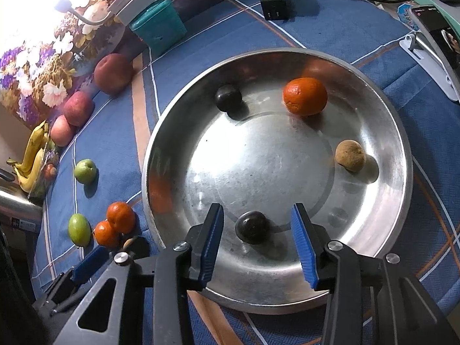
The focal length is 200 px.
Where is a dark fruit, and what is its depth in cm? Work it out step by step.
Location: (252, 227)
Edge pixels: (240, 215), (265, 240)
Apparent size = √((265 - 240)² + (240 - 215)²) = 35 px
Physical size ≈ 2.7 cm
Distance = focal length · physical size / apparent size = 200 · 2.7 / 35 = 15.4 cm
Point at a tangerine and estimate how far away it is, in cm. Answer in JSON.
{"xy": [304, 95], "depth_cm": 15.2}
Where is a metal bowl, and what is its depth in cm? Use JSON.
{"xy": [400, 142], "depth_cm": 12.1}
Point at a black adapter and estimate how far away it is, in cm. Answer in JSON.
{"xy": [275, 4], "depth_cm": 21.9}
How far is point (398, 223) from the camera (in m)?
0.102
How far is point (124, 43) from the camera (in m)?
0.293
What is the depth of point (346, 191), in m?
0.150
